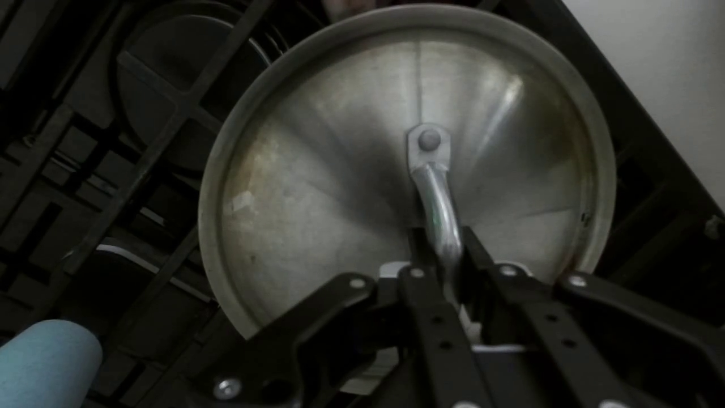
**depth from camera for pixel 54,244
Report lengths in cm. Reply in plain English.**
That's 32.4 cm.

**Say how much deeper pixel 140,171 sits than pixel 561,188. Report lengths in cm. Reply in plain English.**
8.0 cm, approximately.

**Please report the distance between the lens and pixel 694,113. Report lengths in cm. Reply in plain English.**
Its depth is about 33.4 cm.

